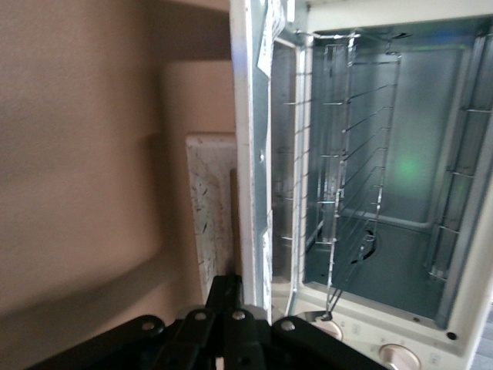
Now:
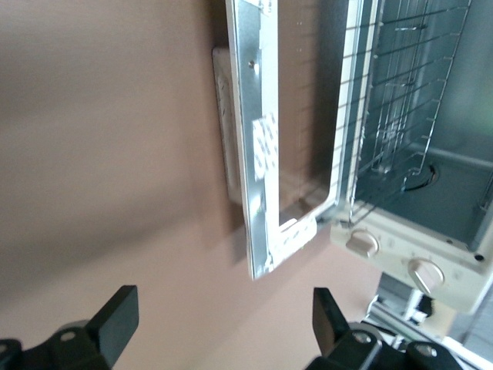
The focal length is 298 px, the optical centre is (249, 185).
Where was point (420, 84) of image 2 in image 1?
[347, 154]
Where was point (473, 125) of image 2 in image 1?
[398, 189]
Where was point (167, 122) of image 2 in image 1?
[70, 235]
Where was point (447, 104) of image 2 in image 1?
[372, 171]
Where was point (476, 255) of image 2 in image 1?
[448, 333]
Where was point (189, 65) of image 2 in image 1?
[103, 154]
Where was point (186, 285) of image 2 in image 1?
out of view
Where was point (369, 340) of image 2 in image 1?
on the gripper
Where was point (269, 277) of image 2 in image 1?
out of view
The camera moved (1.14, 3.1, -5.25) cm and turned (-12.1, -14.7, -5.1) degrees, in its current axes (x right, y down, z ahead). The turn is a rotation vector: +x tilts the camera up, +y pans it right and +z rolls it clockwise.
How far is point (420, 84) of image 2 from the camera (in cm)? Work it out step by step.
Match in image 1: (347, 154)
Lens distortion: small
Without the rotation = (347, 154) rotated by (12.1, 14.7, 5.1) degrees = (455, 93)
Disparity in x = 455 - 420 = 35 px
Pixels from centre = 455 - 249 = 206 px
Depth = (focal length * move right - pixels from centre * move ahead) / disparity = (298 * 1.14 - 206 * (-5.25)) / 35 = (339.72 - (-1081.5)) / 35 = 1421.22 / 35 = 40.6 cm
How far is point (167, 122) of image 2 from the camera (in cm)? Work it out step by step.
Match in image 1: (70, 235)
Lens distortion: small
Without the rotation = (70, 235) rotated by (12.1, 14.7, 5.1) degrees = (162, 158)
Disparity in y = 158 - 122 = 36 px
Pixels from centre = 158 - 185 = -27 px
Depth = (focal length * move down - pixels from centre * move ahead) / disparity = (298 * 3.1 - (-27) * (-5.25)) / 36 = (923.8 - 141.75) / 36 = 782.05 / 36 = 21.7 cm
